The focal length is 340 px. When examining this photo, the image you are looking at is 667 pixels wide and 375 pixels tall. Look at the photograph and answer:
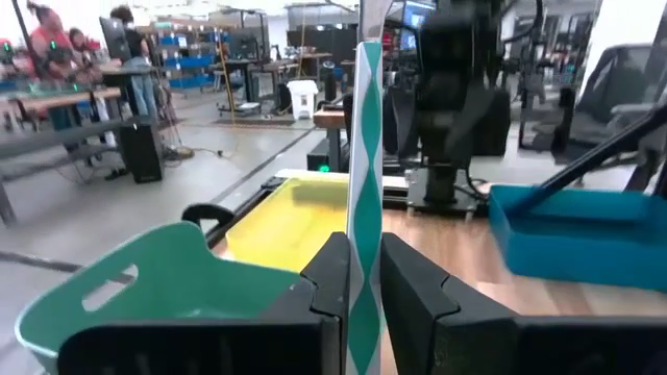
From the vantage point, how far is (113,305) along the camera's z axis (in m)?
0.329

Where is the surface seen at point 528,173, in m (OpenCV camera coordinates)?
(1.687, -0.146, 2.926)

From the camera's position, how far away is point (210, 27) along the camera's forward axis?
5.138 m

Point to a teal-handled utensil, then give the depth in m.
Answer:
[364,198], 0.099 m

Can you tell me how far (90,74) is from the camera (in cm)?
336.1

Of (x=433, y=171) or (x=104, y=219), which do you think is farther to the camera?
(x=104, y=219)

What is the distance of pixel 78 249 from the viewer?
2151 mm

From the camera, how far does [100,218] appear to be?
255.5 cm

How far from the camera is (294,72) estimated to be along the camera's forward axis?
5406 millimetres

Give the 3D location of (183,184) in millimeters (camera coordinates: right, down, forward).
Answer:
(-1424, -50, 3156)

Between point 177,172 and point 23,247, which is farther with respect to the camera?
point 177,172

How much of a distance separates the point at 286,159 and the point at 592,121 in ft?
8.862

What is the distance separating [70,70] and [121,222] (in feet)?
6.314

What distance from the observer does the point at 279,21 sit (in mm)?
5108

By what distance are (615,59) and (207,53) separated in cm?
509.6

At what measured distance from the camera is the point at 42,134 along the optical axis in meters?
2.976

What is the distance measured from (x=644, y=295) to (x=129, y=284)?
0.625m

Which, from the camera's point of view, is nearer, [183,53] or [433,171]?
[433,171]
